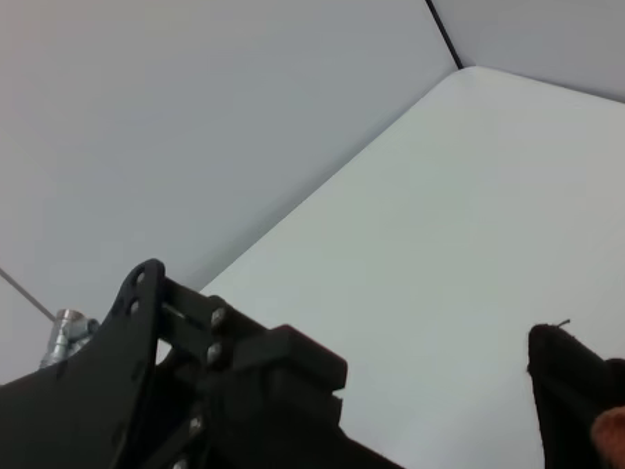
### what's the real distance the spot at (320, 75) to the spot at (516, 53)
[m]
~0.158 m.

### Can you estimate how far the spot at (297, 69) is from the spot at (123, 192)? [m]
~0.171 m.

### depth check: the spot at (320, 75) beyond the spot at (587, 333)?
Yes.

### Any idea how far the spot at (76, 53) is from the spot at (71, 46)? [m]
~0.006 m.

